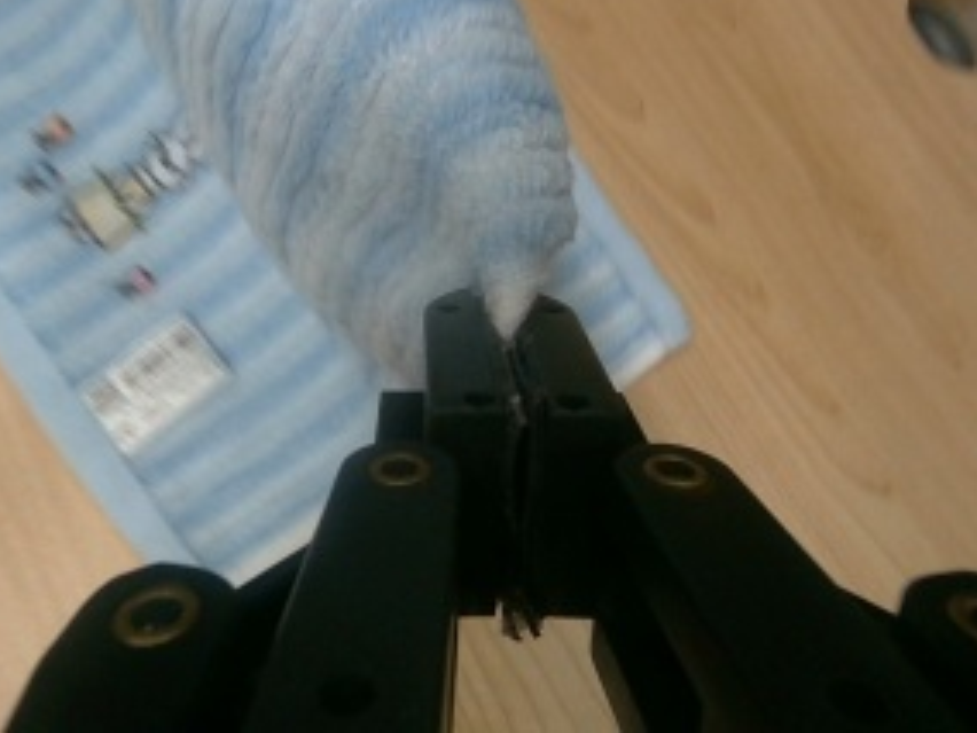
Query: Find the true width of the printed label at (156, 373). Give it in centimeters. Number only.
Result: 2.6
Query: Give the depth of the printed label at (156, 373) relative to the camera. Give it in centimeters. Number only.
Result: 24.4
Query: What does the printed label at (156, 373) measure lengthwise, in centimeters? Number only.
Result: 4.2
